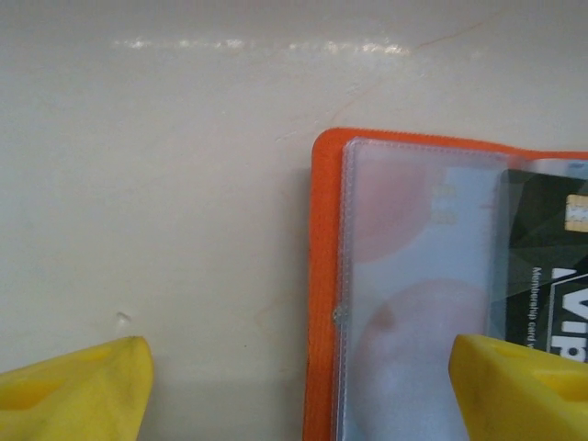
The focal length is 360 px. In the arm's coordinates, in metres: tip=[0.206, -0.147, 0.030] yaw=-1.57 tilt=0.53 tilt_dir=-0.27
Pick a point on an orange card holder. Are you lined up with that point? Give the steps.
Orange card holder: pixel (323, 276)
Spot straight below the gripper: (291, 336)
Gap right in the image ≈ 0.007 m
Gap up in the image ≈ 0.020 m
Image right, in the arm's axes = (cos(yaw), sin(yaw)) = (cos(-1.57), sin(-1.57)) = (0.001, -1.000)
Image up, in the arm's axes = (-sin(yaw), cos(yaw)) = (1.000, 0.001)
Move = gap right × image right + gap up × image up = 0.007 × (0.001, -1.000) + 0.020 × (1.000, 0.001) = (0.020, -0.007) m
New position = tip + move = (0.206, -0.147) + (0.020, -0.007) = (0.226, -0.154) m
Distance to move = √(0.020² + (-0.007)²) = 0.021 m
Lined up (within 0.02 m)? 0.021 ≥ 0.02, so no
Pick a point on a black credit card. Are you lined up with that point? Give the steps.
Black credit card: pixel (547, 266)
Spot straight below the gripper: (291, 336)
Gap right in the image ≈ 0.074 m
Gap up in the image ≈ 0.020 m
Image right, in the arm's axes = (cos(yaw), sin(yaw)) = (cos(-1.57), sin(-1.57)) = (0.001, -1.000)
Image up, in the arm's axes = (-sin(yaw), cos(yaw)) = (1.000, 0.001)
Move = gap right × image right + gap up × image up = 0.074 × (0.001, -1.000) + 0.020 × (1.000, 0.001) = (0.020, -0.074) m
New position = tip + move = (0.206, -0.147) + (0.020, -0.074) = (0.226, -0.221) m
Distance to move = √(0.020² + (-0.074)²) = 0.077 m
Lined up (within 0.02 m)? 0.077 ≥ 0.02, so no
